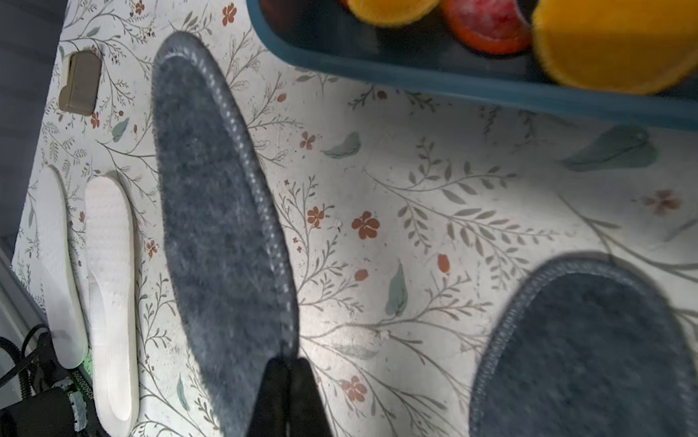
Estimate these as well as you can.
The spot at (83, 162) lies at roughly 13 inches from the camera.
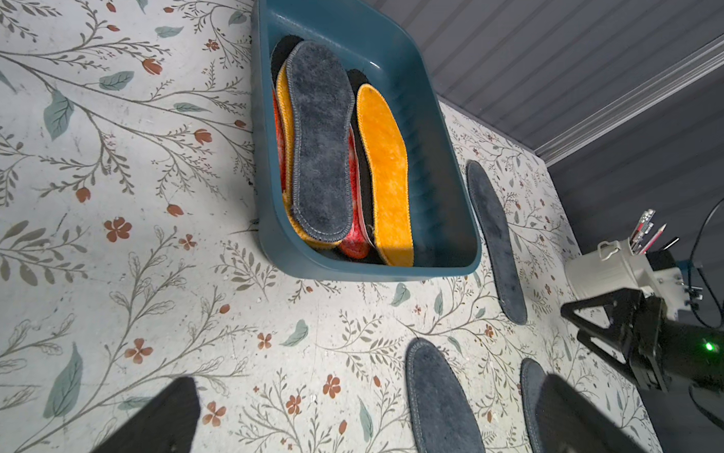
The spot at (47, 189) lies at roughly 9 inches from the camera.
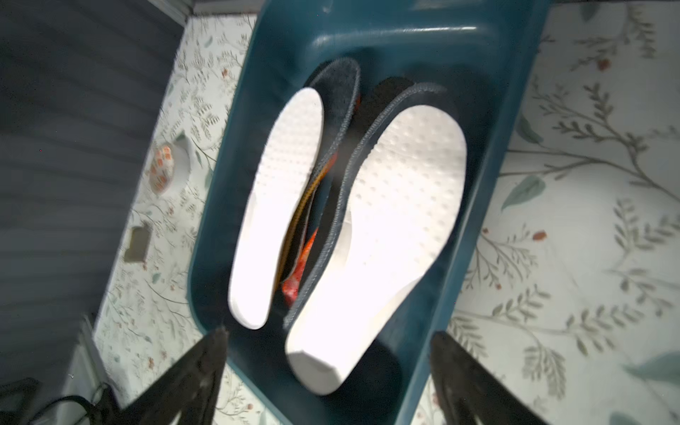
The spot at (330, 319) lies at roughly 8 inches from the camera.
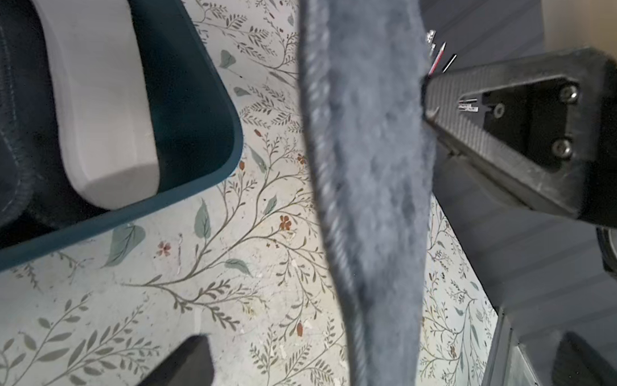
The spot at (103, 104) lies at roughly 10 inches from the camera.
